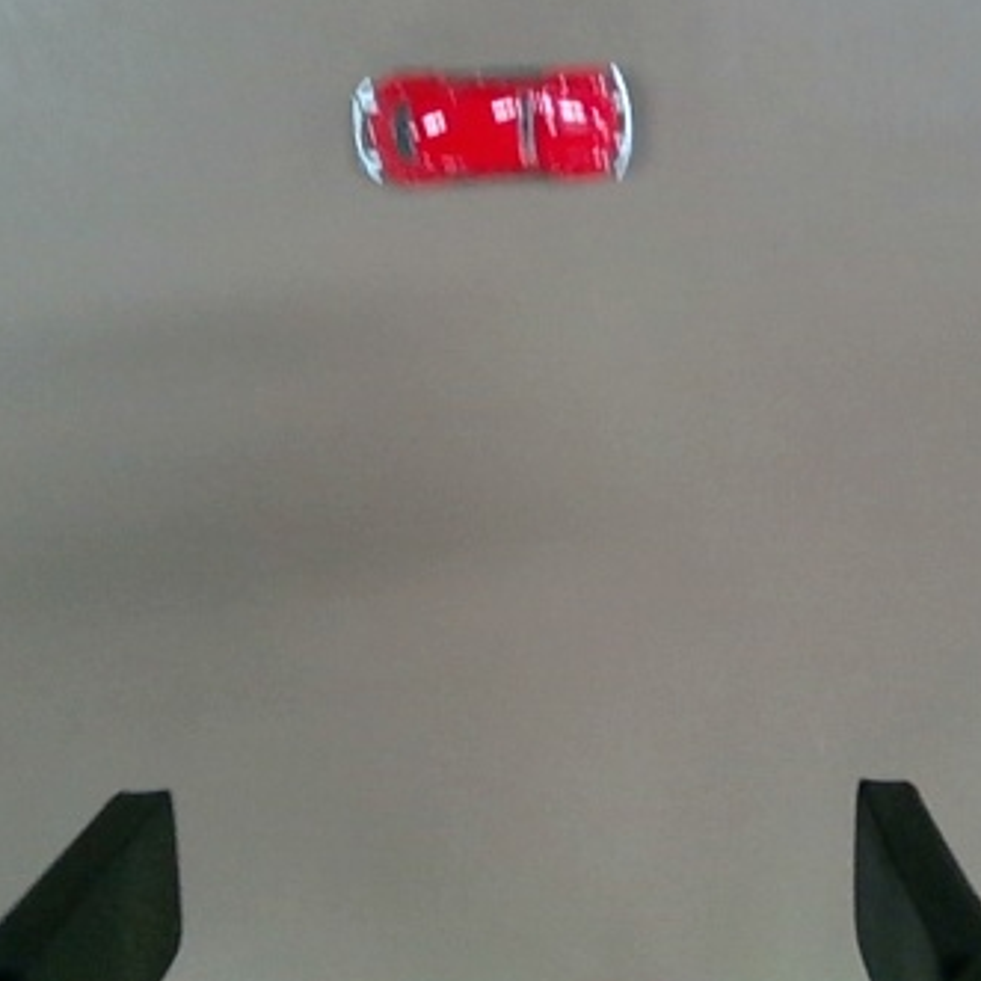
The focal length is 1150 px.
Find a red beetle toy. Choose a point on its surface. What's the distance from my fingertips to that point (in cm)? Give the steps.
Where the fingertips would meet: at (523, 808), depth ≈ 16.4 cm
Red beetle toy: at (493, 128), depth ≈ 48.9 cm
Forward = object depth - fingertip depth = 48.9 - 16.4 = 32.5 cm
Right of the fingertips ≈ -3.3 cm
Down from the fingertips ≈ -16.7 cm
Distance = √(forward² + right² + down²) = √(32.5² + (-3.3)² + (-16.7)²) = 36.7 cm
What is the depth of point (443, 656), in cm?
56.8
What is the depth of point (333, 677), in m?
0.57
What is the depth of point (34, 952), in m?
0.11
